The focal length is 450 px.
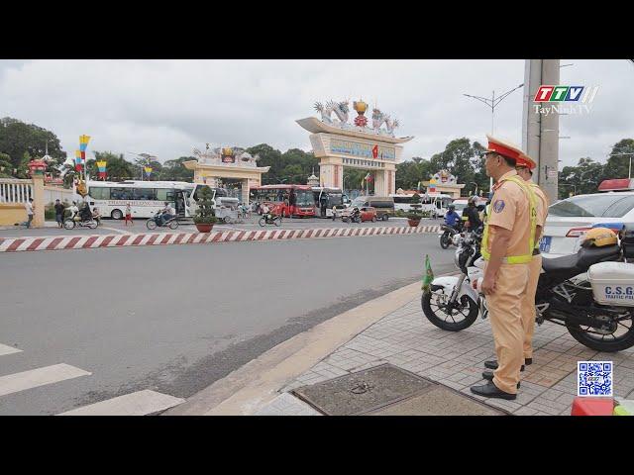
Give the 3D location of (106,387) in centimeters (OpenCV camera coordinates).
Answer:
(-176, 125, 376)

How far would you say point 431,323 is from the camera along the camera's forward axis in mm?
5441

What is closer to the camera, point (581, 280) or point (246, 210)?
point (581, 280)

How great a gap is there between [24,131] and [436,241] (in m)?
64.6

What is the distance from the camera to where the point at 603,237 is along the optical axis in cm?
412

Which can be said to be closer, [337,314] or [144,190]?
[337,314]

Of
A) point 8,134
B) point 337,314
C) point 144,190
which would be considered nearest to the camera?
point 337,314

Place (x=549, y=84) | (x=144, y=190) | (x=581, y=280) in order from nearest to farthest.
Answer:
(x=581, y=280) < (x=549, y=84) < (x=144, y=190)

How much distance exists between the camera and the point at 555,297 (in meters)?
4.29

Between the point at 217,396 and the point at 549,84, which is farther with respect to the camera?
the point at 549,84

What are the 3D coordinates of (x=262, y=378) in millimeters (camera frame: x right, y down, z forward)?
(-474, 1216, 3875)

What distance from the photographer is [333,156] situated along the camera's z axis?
41875 mm

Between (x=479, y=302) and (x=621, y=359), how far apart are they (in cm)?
135

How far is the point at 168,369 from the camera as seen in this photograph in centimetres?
418

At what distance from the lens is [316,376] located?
378 centimetres

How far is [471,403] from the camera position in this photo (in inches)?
127

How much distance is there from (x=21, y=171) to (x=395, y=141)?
129 ft

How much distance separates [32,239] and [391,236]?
1389 centimetres

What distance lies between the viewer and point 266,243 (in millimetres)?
15945

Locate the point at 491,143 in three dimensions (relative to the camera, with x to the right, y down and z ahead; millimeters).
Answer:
(1330, -712, 3420)

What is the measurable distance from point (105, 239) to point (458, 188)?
56.5m

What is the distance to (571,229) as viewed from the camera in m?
5.84

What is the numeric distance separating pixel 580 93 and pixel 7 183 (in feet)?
80.4
